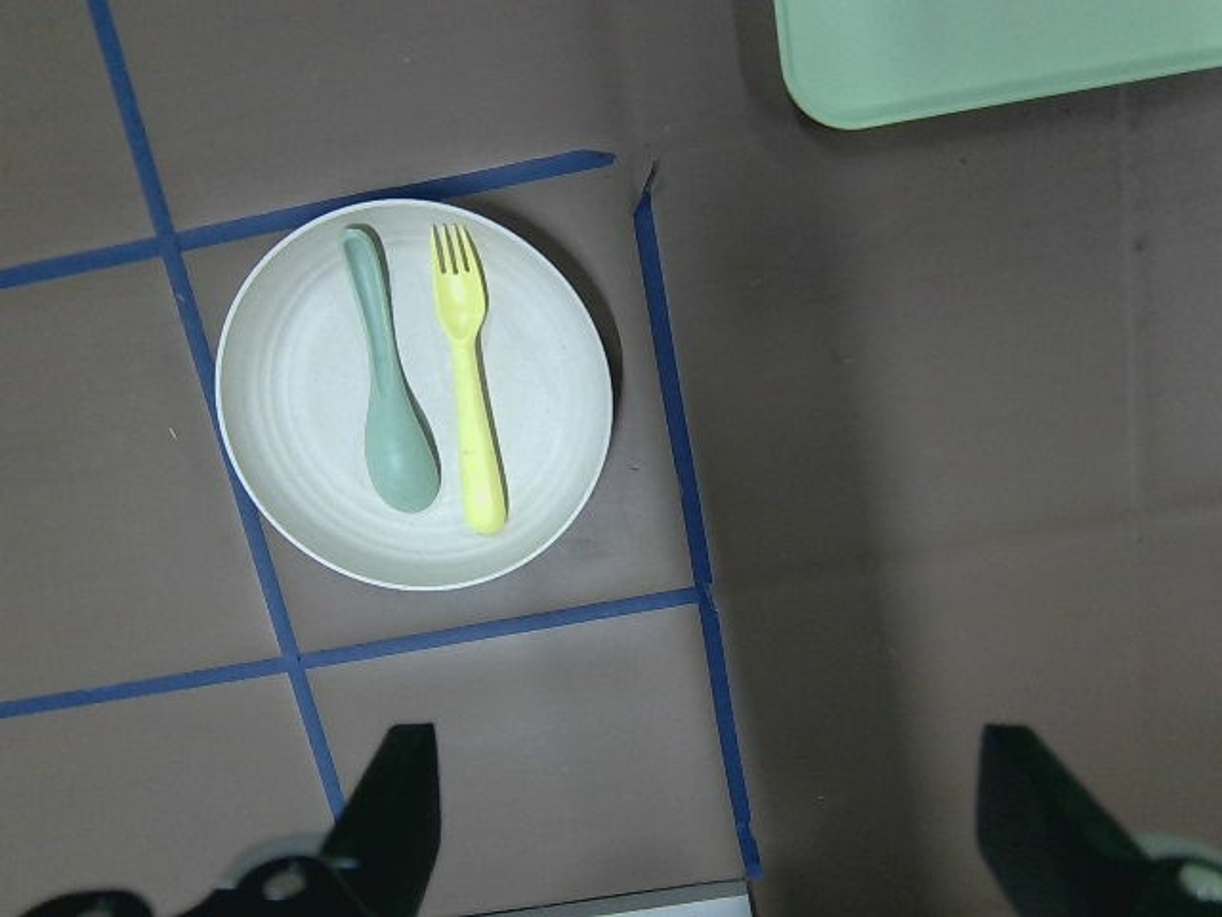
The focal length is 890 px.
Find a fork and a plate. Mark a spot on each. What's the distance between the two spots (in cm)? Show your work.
Fork: pixel (461, 291), depth ≈ 45.3 cm
Plate: pixel (291, 358), depth ≈ 47.0 cm
Difference across the image ≈ 9.8 cm
Depth difference = 47.0 - 45.3 = 1.7 cm
Distance = √(difference across the image² + depth difference²) = √(9.8² + 1.7²) = 9.9 cm
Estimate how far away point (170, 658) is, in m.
0.521
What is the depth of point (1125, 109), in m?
0.436
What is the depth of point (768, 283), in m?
0.461
